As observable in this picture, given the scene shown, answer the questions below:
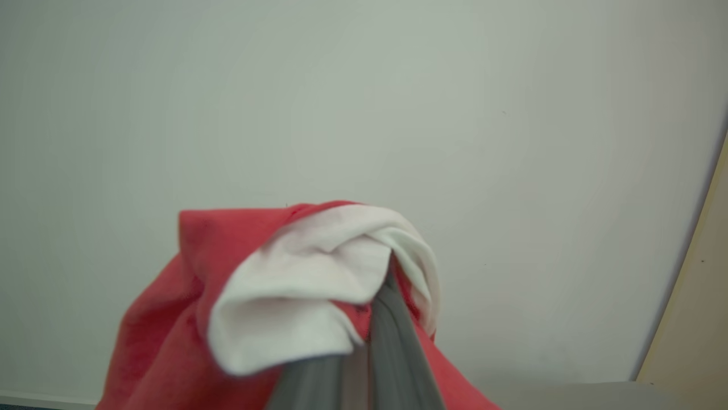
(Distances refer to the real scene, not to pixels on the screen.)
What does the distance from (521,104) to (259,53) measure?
0.632 meters

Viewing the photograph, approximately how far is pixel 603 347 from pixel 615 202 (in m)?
0.528

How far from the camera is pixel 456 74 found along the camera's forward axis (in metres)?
0.648

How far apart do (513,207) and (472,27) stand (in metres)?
0.456

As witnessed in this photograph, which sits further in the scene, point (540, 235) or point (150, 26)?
point (540, 235)

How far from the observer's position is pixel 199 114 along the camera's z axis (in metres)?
0.555

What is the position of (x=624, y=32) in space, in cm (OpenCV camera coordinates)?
(72.5, -54.0, 71.5)

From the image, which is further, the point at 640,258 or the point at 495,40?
the point at 640,258

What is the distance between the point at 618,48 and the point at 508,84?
0.375 m

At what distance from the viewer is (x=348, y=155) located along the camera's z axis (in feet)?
2.082

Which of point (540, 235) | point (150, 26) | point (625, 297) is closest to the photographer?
point (150, 26)

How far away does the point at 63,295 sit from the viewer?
554 millimetres

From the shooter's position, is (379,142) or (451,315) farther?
(451,315)

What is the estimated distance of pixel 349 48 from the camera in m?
0.591

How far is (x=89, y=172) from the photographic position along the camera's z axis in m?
0.528

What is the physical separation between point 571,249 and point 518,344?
0.331 meters

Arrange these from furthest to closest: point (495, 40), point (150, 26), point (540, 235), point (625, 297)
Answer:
1. point (625, 297)
2. point (540, 235)
3. point (495, 40)
4. point (150, 26)

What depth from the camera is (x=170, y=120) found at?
54.5 cm

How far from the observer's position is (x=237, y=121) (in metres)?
0.573

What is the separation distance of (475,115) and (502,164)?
147 mm

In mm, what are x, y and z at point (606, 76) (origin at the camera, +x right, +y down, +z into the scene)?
(669, -417, 727)

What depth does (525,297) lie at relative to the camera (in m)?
0.815

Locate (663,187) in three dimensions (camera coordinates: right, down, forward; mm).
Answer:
(991, -131, 864)
